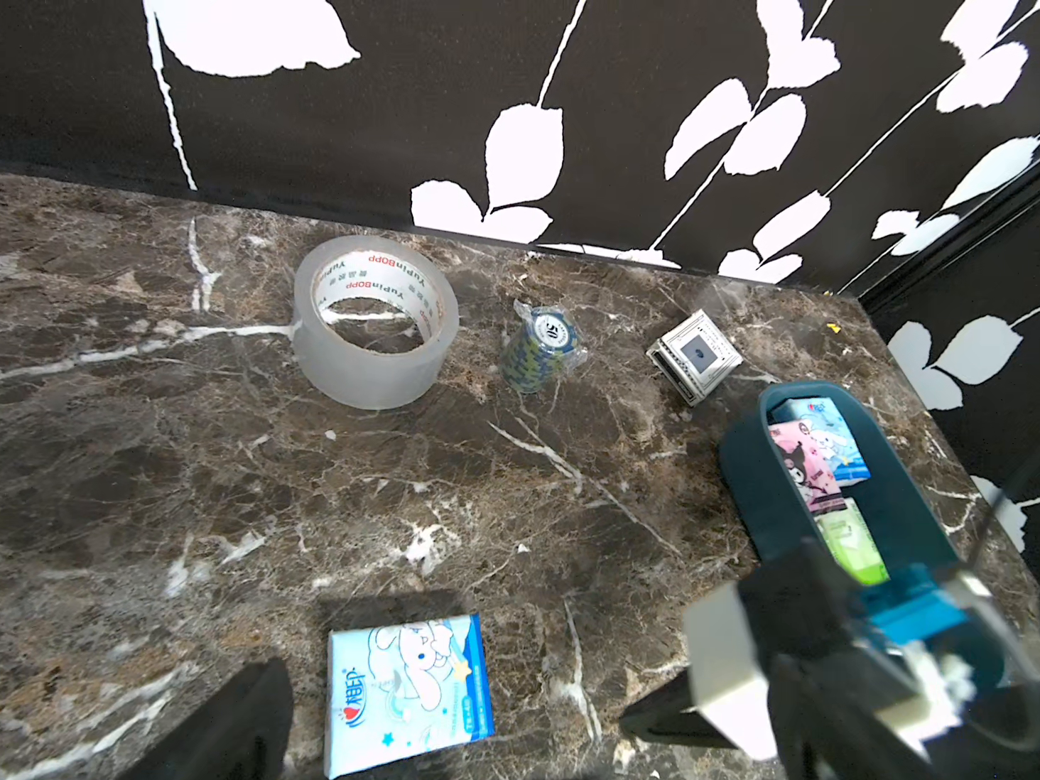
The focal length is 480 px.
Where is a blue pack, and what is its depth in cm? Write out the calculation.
Position in the image: (410, 676)
Edge pixels: (329, 705), (488, 685)
Size in pixels = sqrt((488 - 329)^2 + (705 - 685)^2) = 160 px
Physical size: about 7.2 cm
Distance from the camera = focal length * physical size / size in pixels = 480 * 7.2 / 160 = 21.6 cm
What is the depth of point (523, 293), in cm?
42.1
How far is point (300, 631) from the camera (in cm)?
23.7
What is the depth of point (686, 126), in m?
0.428
